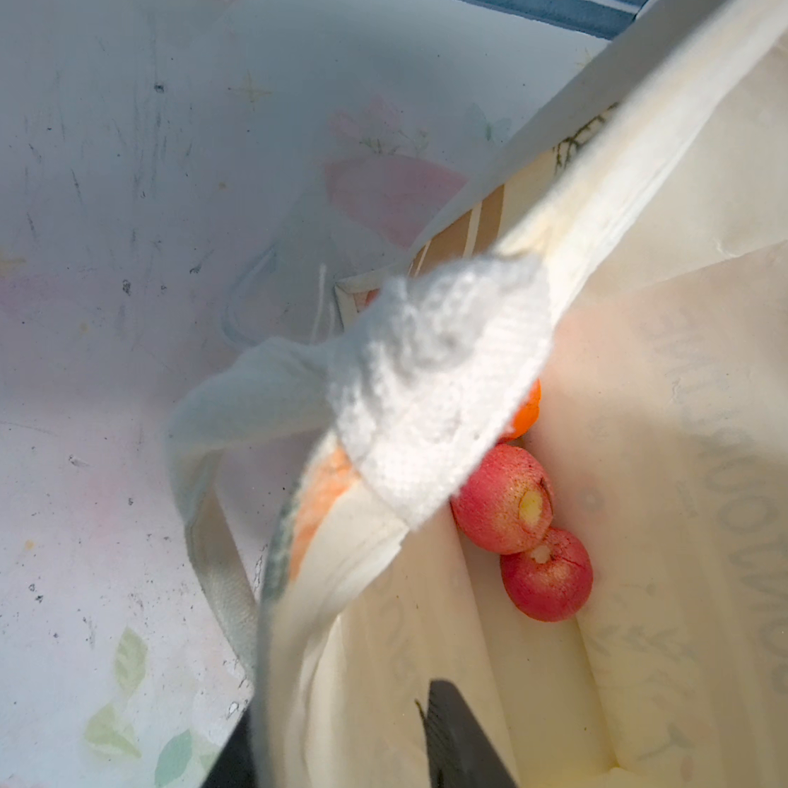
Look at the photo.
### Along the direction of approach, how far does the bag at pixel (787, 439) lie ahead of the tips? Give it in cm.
12.6cm

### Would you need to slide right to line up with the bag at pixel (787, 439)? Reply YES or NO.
YES

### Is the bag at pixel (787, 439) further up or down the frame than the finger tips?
up

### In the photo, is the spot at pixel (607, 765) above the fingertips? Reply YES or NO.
NO

